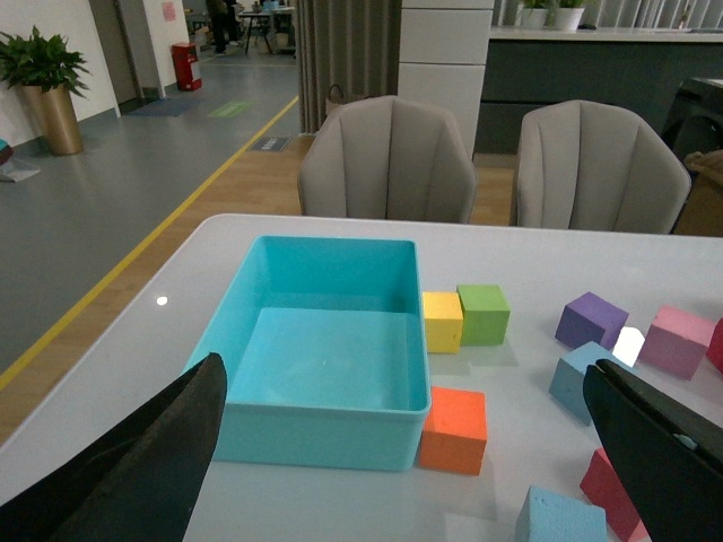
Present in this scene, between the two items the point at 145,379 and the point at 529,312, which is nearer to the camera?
the point at 145,379

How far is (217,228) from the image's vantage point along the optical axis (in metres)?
0.954

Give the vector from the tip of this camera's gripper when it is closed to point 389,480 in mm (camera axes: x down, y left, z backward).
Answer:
(182, -20, -349)

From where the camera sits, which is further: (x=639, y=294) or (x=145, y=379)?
(x=639, y=294)

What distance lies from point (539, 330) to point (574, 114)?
593 mm

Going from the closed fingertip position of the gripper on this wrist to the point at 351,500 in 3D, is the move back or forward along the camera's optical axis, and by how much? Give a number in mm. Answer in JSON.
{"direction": "forward", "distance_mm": 331}

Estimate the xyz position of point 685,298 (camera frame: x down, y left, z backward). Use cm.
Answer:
(3.4, -52.3, -72.0)

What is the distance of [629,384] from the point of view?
87 millimetres

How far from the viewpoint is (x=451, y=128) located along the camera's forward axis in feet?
3.194

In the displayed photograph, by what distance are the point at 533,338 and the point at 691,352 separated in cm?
18.4

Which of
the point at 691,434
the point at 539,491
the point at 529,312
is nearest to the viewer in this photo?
the point at 691,434

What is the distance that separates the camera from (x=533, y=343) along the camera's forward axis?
0.626m

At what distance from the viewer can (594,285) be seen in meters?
0.760

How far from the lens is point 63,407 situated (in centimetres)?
53.3

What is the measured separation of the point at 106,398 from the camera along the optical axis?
0.544 metres

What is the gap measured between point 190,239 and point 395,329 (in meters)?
0.491

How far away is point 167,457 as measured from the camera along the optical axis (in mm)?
76

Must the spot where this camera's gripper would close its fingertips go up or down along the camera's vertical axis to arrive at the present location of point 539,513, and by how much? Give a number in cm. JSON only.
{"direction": "down", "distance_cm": 16.5}

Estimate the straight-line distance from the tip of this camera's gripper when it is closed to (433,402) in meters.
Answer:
0.371

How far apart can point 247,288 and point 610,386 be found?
56.4 centimetres

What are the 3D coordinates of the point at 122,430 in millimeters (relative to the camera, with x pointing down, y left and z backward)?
(25, 39, -73)

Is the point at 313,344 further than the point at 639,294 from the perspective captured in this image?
No

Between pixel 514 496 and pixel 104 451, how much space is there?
1.486ft

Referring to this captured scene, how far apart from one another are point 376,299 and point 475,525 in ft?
1.182

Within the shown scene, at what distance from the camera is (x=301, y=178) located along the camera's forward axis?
3.309 feet

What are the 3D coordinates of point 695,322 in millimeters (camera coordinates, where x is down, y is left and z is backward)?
(57, -425, -568)

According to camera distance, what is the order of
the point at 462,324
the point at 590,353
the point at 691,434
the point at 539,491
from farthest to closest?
the point at 462,324, the point at 590,353, the point at 539,491, the point at 691,434
